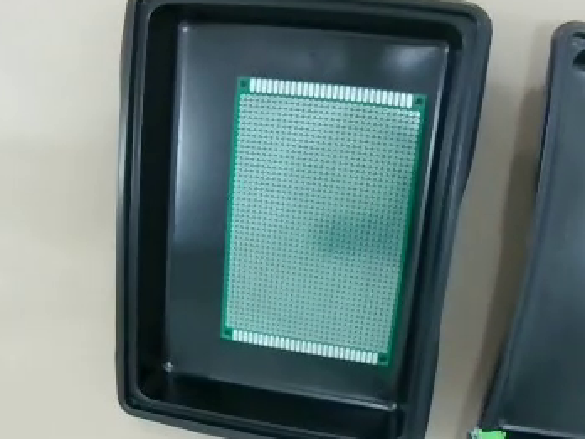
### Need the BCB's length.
approx. 118 mm

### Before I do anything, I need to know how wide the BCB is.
approx. 79 mm

